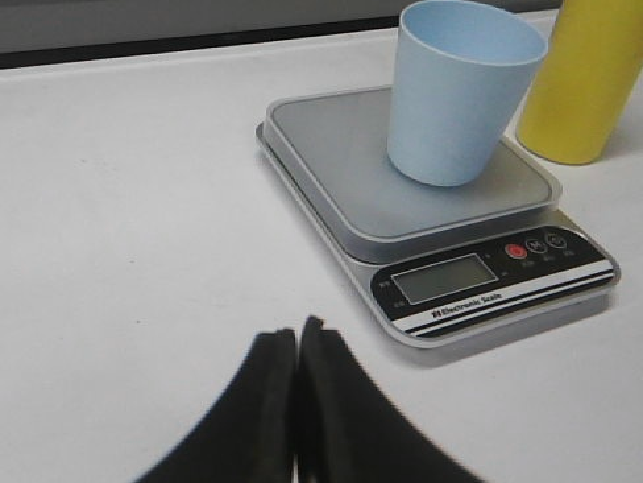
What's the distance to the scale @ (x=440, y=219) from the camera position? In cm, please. approx. 35.3 cm
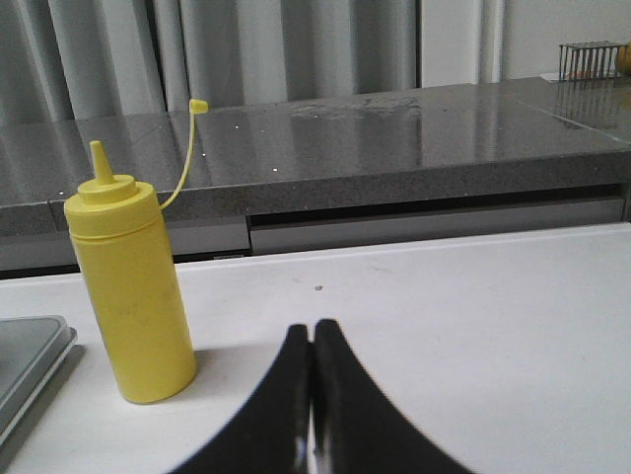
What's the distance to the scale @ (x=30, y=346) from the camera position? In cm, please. approx. 40.9 cm
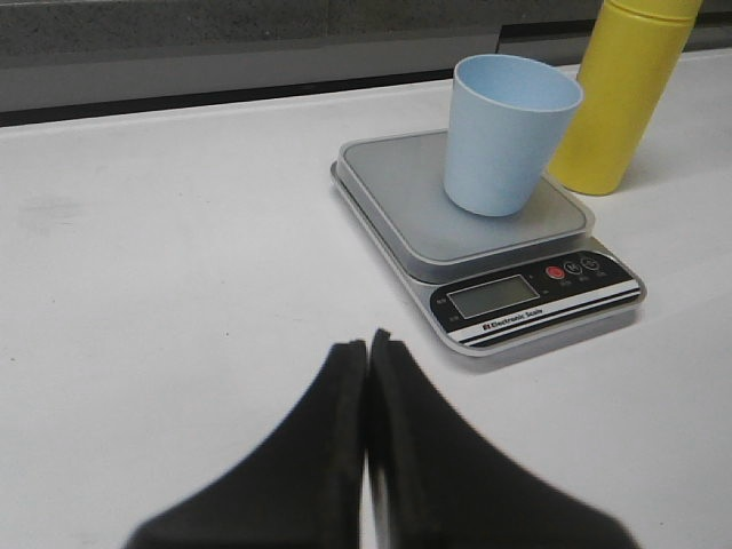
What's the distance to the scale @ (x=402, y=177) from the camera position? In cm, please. approx. 39.9 cm
